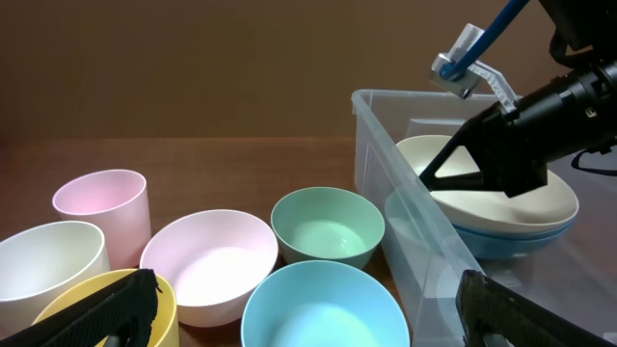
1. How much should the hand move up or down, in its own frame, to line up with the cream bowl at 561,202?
10.9 cm down.
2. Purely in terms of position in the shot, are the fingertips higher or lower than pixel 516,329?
Higher.
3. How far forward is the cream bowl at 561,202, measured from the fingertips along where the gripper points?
22.8 cm.
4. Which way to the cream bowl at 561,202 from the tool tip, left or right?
Right.
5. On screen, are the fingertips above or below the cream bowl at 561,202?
Below.
